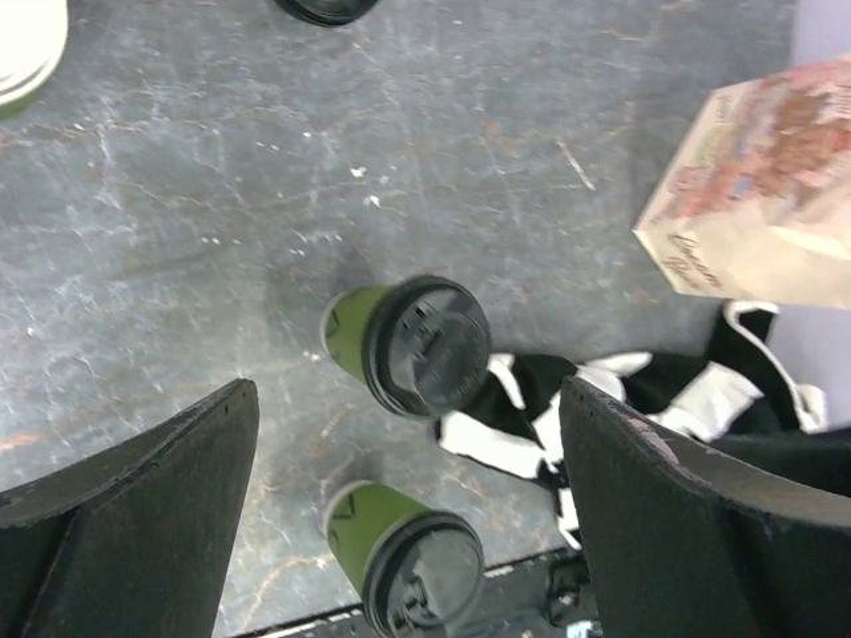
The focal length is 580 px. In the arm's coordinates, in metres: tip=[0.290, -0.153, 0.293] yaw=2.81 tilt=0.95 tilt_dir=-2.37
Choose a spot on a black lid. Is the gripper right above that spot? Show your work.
Black lid: pixel (430, 328)
Spot straight below the gripper: (188, 326)
Gap right in the picture ≈ 0.112 m
Gap up in the picture ≈ 0.000 m
Picture right, in the arm's axes = (cos(yaw), sin(yaw)) = (cos(2.81), sin(2.81)) = (-0.946, 0.326)
Picture up, in the arm's axes = (-sin(yaw), cos(yaw)) = (-0.326, -0.946)
Move = gap right * picture right + gap up * picture up = 0.112 * (-0.946, 0.326) + 0.000 * (-0.326, -0.946) = (-0.106, 0.037) m
New position = tip + move = (0.290, -0.153) + (-0.106, 0.037) = (0.184, -0.116) m
Length of the move = sqrt((-0.106)^2 + 0.037^2) = 0.112 m
Lined up (within 0.02 m)? 0.112 >= 0.02, so no
